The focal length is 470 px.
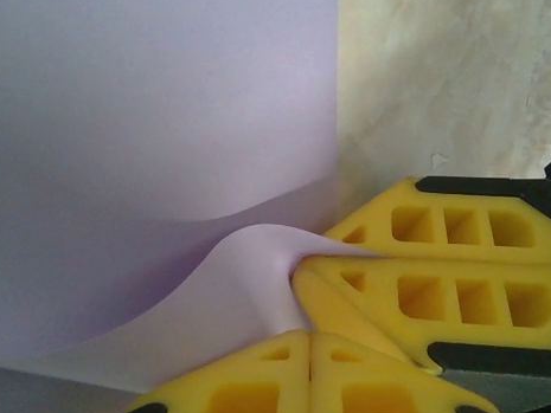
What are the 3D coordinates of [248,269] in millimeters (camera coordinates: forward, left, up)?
(105, 6, -14)

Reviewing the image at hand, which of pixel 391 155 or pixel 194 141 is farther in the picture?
pixel 391 155

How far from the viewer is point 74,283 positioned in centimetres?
8.0

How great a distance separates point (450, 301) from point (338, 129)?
0.052 metres

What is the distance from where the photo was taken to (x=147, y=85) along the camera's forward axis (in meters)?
0.080

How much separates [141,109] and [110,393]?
0.177 feet

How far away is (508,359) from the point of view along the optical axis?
0.303 feet

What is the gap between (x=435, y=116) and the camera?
0.166m

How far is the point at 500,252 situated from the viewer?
0.352ft

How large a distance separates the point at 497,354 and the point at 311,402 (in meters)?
0.048

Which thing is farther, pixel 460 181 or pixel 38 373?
pixel 460 181

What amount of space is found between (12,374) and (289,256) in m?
0.058

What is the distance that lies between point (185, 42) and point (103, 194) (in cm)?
3.0

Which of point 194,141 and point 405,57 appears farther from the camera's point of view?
point 405,57

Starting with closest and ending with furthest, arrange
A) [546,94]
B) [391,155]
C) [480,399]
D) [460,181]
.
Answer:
[480,399], [460,181], [391,155], [546,94]

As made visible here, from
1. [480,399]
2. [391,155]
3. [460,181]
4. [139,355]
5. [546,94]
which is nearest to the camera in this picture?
[480,399]

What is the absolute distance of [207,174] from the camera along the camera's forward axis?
9.5 cm

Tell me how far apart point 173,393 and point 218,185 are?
0.138 feet

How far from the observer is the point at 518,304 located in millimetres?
106

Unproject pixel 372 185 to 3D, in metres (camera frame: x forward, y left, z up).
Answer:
(0.145, -0.031, 0.007)

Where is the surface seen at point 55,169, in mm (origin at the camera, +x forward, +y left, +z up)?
(72, 33, 6)

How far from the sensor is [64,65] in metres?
0.069

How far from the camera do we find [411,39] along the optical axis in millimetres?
139
